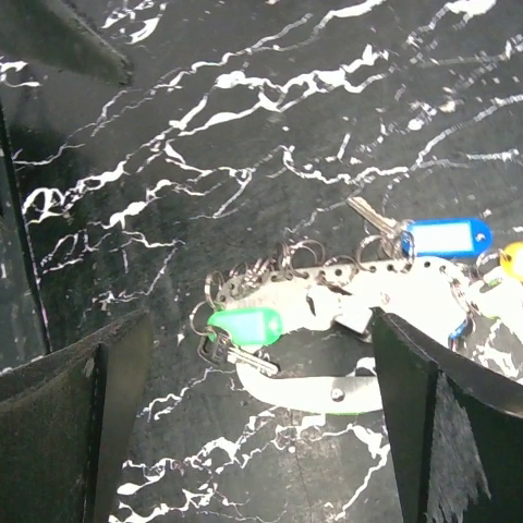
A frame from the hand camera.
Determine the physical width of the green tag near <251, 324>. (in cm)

2.2 cm.

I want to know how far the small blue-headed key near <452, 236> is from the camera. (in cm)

26.6 cm.

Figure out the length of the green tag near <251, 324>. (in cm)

3.9 cm.

